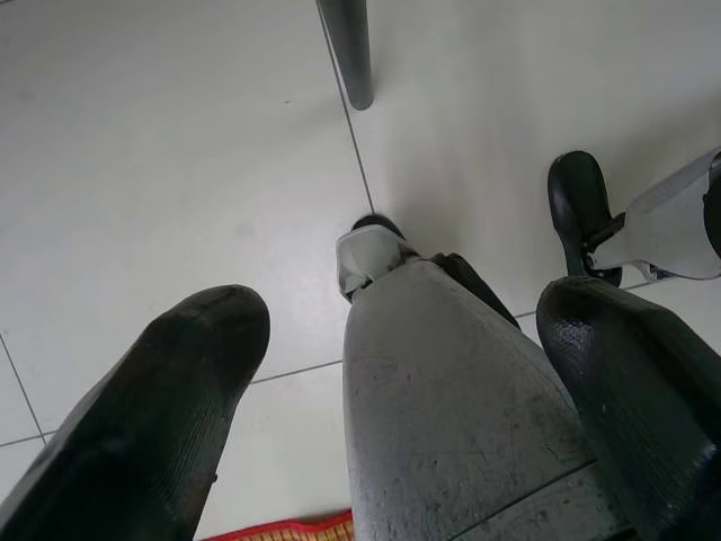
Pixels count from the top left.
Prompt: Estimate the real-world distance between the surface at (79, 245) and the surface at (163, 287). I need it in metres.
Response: 0.132 metres.

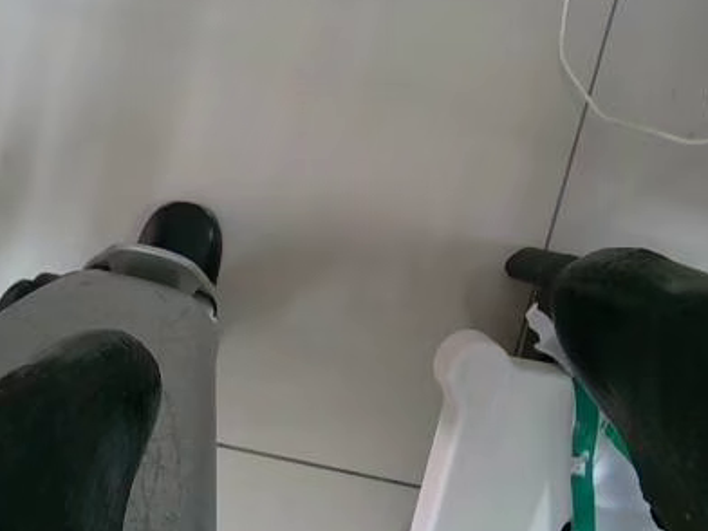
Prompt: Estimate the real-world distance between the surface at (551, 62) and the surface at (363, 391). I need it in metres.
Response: 0.326 metres.

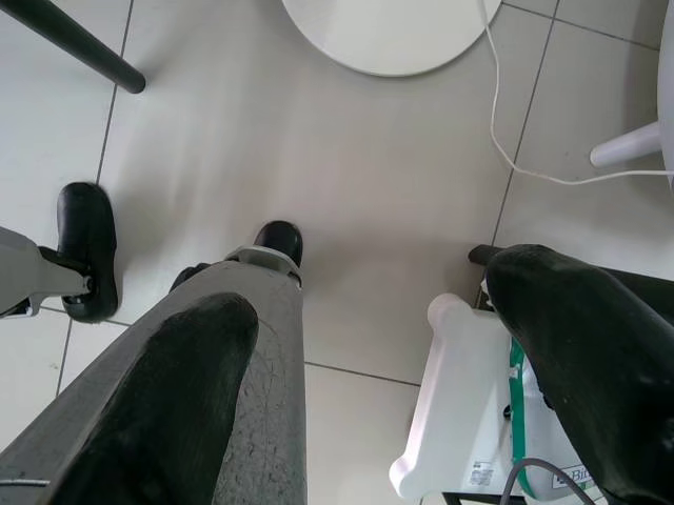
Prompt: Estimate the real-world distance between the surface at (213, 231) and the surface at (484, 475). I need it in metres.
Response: 0.442 metres.

